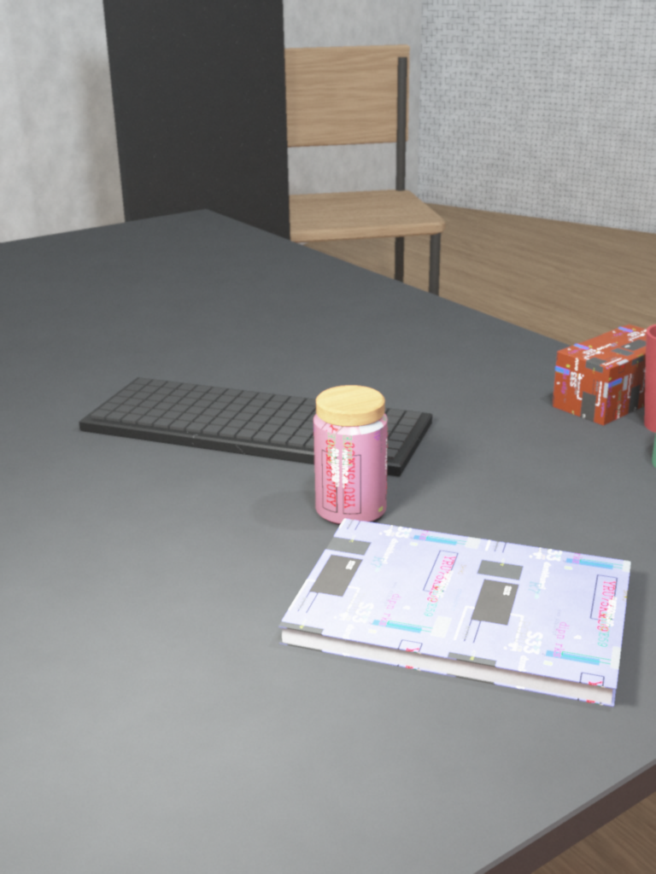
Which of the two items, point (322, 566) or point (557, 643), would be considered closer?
point (557, 643)

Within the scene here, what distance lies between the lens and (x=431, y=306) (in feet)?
4.848

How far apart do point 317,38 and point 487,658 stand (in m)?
3.636

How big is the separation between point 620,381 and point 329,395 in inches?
14.50

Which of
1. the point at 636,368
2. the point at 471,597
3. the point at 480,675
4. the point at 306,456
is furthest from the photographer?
the point at 636,368

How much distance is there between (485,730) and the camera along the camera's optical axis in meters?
0.681

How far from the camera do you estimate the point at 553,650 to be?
0.731 meters

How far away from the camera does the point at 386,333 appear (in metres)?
1.380

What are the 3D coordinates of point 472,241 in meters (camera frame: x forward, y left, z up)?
(4.181, -0.588, 0.793)

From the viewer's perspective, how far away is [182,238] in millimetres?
1846

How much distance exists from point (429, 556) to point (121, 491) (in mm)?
319

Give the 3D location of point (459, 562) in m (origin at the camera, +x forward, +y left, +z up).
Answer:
(0.837, -0.107, -0.102)

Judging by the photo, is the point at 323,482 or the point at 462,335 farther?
the point at 462,335

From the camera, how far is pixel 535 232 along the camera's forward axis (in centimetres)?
430.1

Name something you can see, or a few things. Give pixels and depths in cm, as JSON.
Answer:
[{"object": "jar", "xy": [350, 454], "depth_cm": 88.5}, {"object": "book", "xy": [466, 609], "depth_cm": 77.7}]

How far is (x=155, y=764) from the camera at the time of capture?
65.7 centimetres

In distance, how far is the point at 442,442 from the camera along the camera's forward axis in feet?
3.527

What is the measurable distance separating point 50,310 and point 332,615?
2.896 feet
